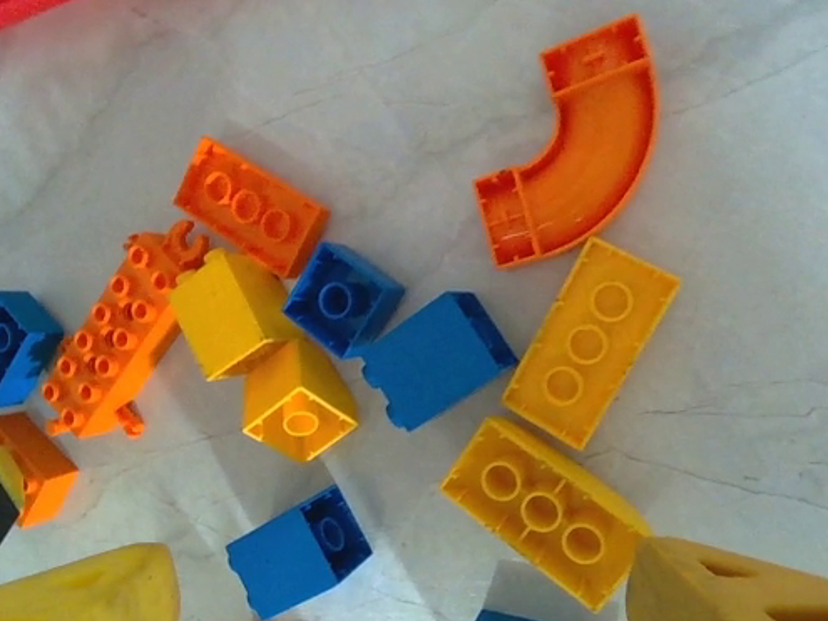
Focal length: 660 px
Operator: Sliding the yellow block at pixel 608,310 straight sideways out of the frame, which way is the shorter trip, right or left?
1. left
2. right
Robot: 2. right
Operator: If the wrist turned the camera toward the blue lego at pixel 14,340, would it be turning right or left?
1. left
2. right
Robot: 1. left
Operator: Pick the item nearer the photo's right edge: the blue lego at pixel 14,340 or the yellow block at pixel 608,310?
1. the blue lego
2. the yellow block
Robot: 2. the yellow block
